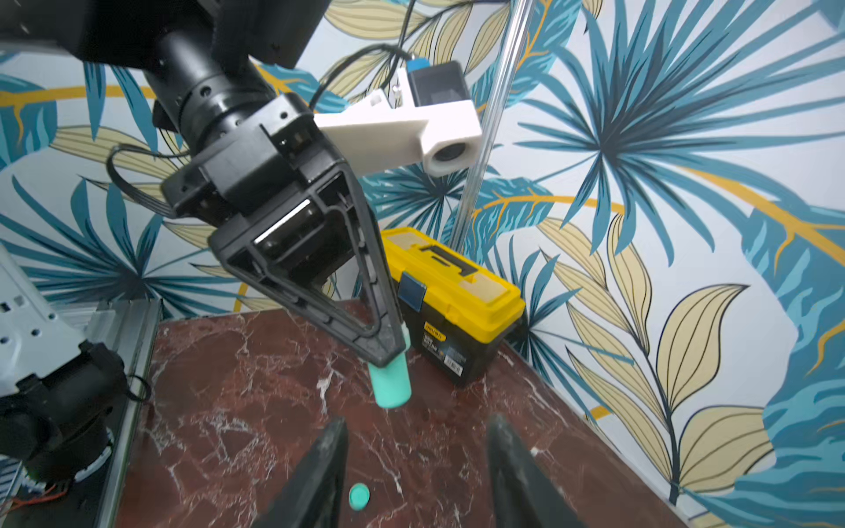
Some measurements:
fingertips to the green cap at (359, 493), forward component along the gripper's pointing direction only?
16.0 centimetres

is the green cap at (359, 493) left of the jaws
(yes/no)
yes

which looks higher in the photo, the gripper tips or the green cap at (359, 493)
the gripper tips

